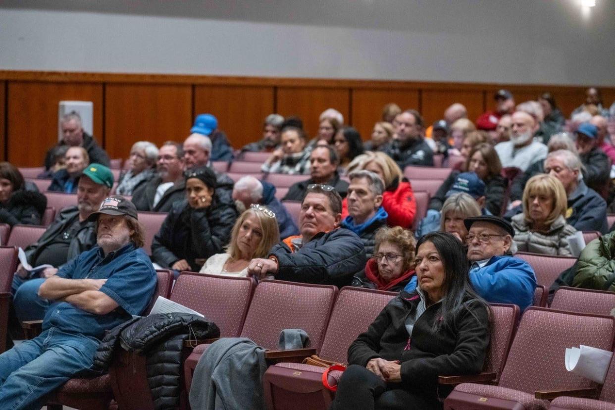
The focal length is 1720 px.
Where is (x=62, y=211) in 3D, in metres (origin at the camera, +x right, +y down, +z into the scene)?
(-1.60, 0.04, 11.26)

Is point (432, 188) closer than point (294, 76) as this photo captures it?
Yes

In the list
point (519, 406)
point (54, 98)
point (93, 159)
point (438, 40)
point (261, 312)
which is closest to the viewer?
point (519, 406)

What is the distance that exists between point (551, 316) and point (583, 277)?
1354mm

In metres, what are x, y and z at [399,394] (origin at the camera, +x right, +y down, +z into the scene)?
(0.35, 0.72, 6.54)

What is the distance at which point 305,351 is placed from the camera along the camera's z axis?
728 centimetres

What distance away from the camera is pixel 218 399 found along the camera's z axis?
707 cm

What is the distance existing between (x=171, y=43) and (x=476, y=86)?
5.64 meters

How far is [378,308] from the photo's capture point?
744 cm

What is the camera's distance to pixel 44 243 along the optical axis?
10.9m

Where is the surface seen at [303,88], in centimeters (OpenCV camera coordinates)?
(-6, -155, 2288)

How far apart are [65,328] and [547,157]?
13.7 feet

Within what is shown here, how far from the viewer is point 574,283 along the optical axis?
811cm

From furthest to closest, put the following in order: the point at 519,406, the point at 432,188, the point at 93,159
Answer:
the point at 93,159, the point at 432,188, the point at 519,406

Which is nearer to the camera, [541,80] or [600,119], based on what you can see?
[600,119]

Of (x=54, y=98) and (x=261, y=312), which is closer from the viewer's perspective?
(x=261, y=312)

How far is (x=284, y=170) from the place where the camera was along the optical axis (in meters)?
15.5

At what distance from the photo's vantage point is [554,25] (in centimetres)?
2420

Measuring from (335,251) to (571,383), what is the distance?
7.05 feet

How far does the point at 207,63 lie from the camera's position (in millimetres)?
21379

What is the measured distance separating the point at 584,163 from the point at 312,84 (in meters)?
9.70

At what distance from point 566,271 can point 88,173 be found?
3.44 meters

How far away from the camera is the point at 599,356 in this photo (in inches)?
245
